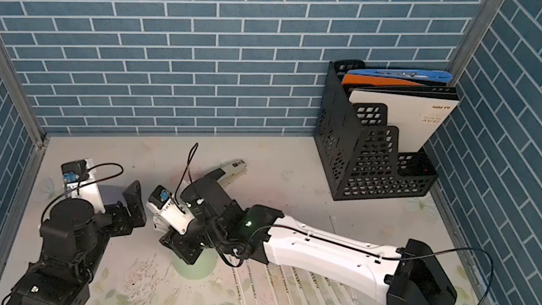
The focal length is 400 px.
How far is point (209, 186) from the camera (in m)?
0.632
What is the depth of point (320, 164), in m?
1.169
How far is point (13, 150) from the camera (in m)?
1.141
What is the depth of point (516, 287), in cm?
88.4
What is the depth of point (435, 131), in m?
0.996
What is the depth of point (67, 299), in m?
0.515
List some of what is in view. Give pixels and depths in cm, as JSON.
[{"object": "blue folder", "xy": [419, 76], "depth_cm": 96.5}, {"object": "black mesh file holder", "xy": [359, 156], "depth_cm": 94.1}]
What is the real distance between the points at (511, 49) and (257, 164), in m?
0.655
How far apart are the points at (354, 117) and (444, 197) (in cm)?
45.4
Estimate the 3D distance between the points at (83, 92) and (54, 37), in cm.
18.4
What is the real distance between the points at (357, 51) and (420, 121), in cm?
24.8
